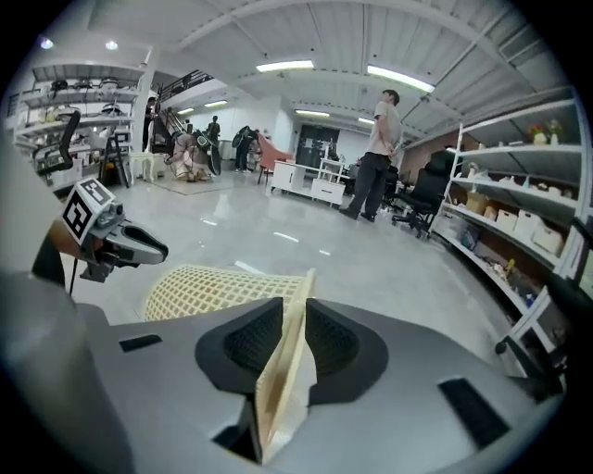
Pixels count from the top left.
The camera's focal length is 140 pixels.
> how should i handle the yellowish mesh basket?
grip it gently by the rim so the thin mesh doesn't bend.
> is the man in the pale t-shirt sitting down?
no, he's standing up.
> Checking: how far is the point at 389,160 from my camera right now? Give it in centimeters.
124
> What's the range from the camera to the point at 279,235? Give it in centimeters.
82
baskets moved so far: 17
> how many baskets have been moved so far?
17 baskets
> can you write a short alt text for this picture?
a fisheye view of a gripper by a pale yellow mesh basket, in a workshop with shelves and people in the background.
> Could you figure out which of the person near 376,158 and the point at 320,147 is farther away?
point at 320,147
